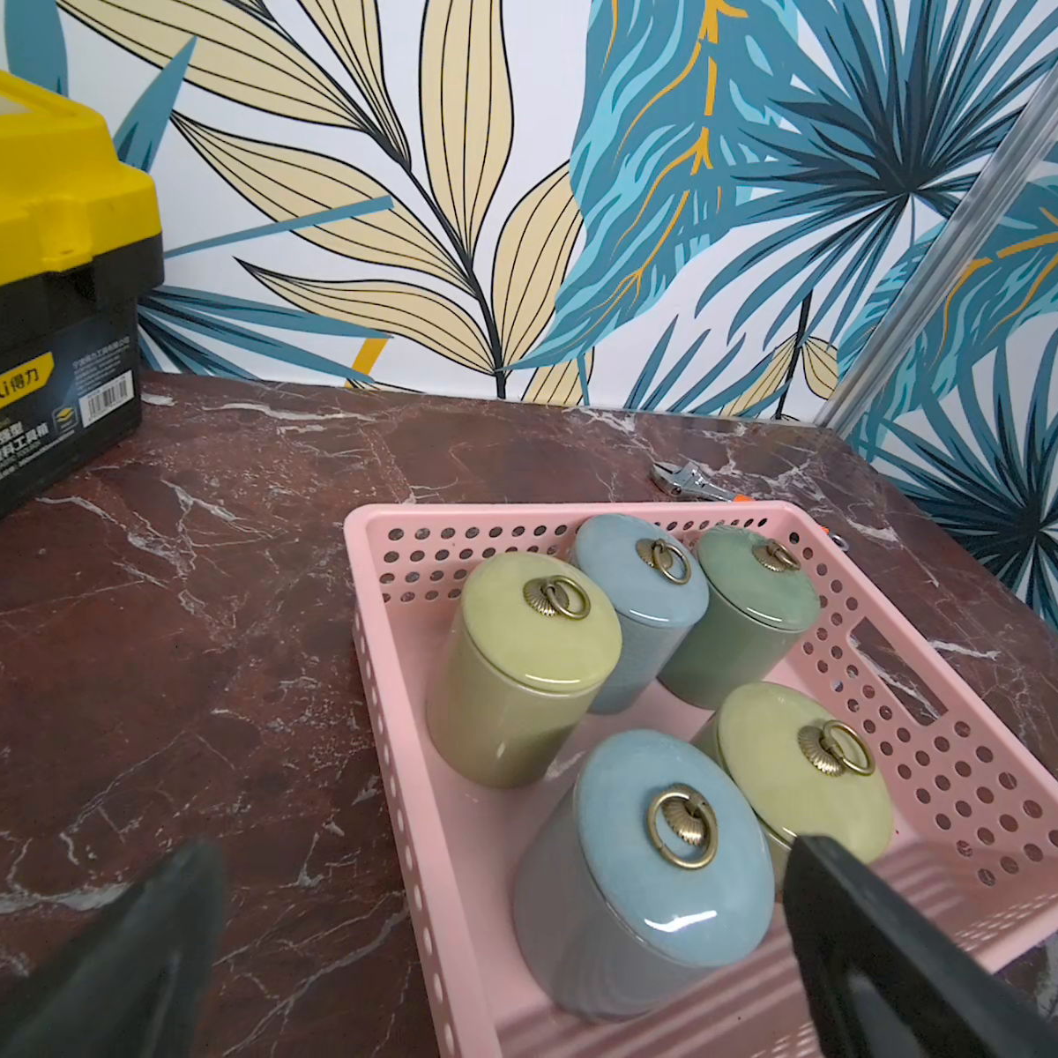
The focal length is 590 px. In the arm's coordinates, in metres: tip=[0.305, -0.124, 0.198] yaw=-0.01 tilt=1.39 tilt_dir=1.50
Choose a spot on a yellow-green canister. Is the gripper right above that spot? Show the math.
Yellow-green canister: at (531, 655)
Spot straight below the gripper: below the image
Offset right in the image ~ 0.043 m
Offset up in the image ~ 0.126 m
Image right, in the arm's axes = (cos(yaw), sin(yaw)) = (cos(-0.01), sin(-0.01)) = (1.000, -0.010)
Image up, in the arm's axes = (-sin(yaw), cos(yaw)) = (0.010, 1.000)
Move = offset right * image right + offset up * image up = 0.043 * (1.000, -0.010) + 0.126 * (0.010, 1.000) = (0.044, 0.126) m
Goal = tip + move = (0.305, -0.124) + (0.044, 0.126) = (0.349, 0.002) m
Length of the move = sqrt(0.044**2 + 0.126**2) = 0.133 m
Lined up (within 0.02 m)? 0.133 >= 0.02, so no
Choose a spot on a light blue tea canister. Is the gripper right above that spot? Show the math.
Light blue tea canister: at (642, 901)
Spot straight below the gripper: below the image
Offset right in the image ~ 0.080 m
Offset up in the image ~ 0.040 m
Image right, in the arm's axes = (cos(yaw), sin(yaw)) = (cos(-0.01), sin(-0.01)) = (1.000, -0.010)
Image up, in the arm's axes = (-sin(yaw), cos(yaw)) = (0.010, 1.000)
Move = offset right * image right + offset up * image up = 0.080 * (1.000, -0.010) + 0.040 * (0.010, 1.000) = (0.080, 0.039) m
Goal = tip + move = (0.305, -0.124) + (0.080, 0.039) = (0.385, -0.085) m
Length of the move = sqrt(0.080**2 + 0.039**2) = 0.089 m
Lined up (within 0.02 m)? 0.089 >= 0.02, so no
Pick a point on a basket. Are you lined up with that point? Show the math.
Basket: at (1001, 857)
Spot straight below the gripper: below the image
Offset right in the image ~ 0.335 m
Offset up in the image ~ 0.108 m
Image right, in the arm's axes = (cos(yaw), sin(yaw)) = (cos(-0.01), sin(-0.01)) = (1.000, -0.010)
Image up, in the arm's axes = (-sin(yaw), cos(yaw)) = (0.010, 1.000)
Move = offset right * image right + offset up * image up = 0.335 * (1.000, -0.010) + 0.108 * (0.010, 1.000) = (0.336, 0.105) m
Goal = tip + move = (0.305, -0.124) + (0.336, 0.105) = (0.641, -0.019) m
Length of the move = sqrt(0.336**2 + 0.105**2) = 0.352 m
Lined up (within 0.02 m)? 0.352 >= 0.02, so no
